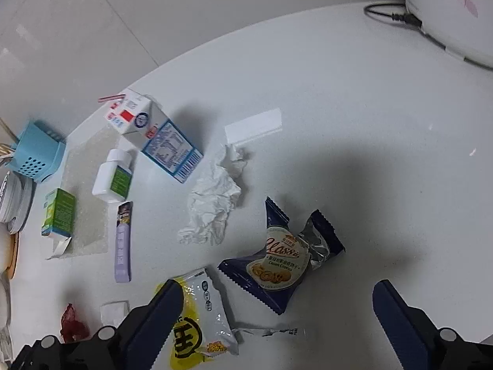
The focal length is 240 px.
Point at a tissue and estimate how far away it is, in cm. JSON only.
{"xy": [214, 197], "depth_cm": 20.7}
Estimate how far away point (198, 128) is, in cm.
28.2
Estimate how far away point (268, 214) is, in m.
0.18
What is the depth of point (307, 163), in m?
0.24
